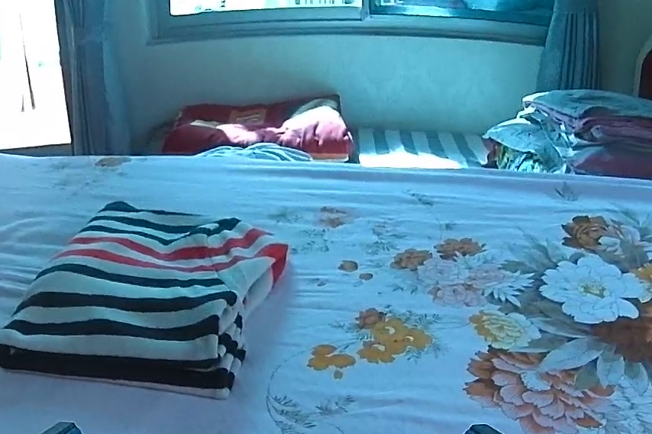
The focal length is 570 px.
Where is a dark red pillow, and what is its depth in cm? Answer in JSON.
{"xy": [306, 123], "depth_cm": 182.7}
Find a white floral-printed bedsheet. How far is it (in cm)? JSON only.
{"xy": [641, 327], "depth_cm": 48.7}
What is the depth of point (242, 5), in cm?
219.6
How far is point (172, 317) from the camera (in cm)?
46.6
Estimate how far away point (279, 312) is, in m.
0.549
